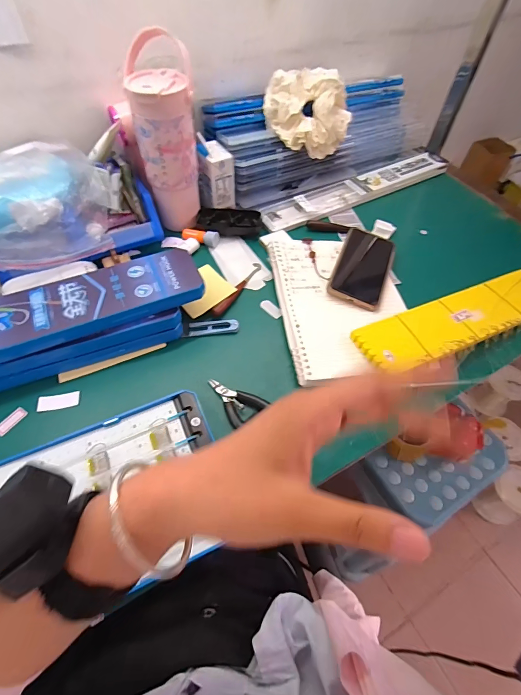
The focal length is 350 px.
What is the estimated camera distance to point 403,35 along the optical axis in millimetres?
711

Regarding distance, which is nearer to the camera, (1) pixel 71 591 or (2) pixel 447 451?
(1) pixel 71 591

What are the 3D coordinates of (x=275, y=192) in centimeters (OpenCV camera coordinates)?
(2.9, -29.7, 67.8)

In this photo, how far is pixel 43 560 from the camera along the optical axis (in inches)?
6.92

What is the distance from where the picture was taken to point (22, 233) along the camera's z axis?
475mm

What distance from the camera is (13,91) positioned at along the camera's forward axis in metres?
0.510

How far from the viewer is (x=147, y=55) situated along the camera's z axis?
1.680 feet

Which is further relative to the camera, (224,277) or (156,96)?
(224,277)

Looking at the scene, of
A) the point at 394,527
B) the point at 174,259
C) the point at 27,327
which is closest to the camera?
the point at 394,527

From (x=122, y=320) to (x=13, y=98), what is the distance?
1.263ft

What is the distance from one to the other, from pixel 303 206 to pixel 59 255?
417 millimetres

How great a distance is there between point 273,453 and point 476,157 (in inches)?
52.59

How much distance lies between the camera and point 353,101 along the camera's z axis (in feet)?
2.377

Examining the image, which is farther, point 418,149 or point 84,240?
point 418,149

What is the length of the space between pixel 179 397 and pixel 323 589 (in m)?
0.304

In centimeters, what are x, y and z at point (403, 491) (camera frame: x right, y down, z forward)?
(26.6, 26.9, 65.6)

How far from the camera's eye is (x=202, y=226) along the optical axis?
2.051 feet

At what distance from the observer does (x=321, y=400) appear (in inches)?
7.20

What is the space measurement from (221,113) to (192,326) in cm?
38.3

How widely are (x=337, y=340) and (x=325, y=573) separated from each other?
302 millimetres

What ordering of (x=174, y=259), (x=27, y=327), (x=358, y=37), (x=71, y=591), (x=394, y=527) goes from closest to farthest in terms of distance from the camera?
(x=394, y=527) → (x=71, y=591) → (x=27, y=327) → (x=174, y=259) → (x=358, y=37)

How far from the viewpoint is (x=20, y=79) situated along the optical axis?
1.666ft

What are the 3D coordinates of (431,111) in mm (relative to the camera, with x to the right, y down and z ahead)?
(382, -528, 788)
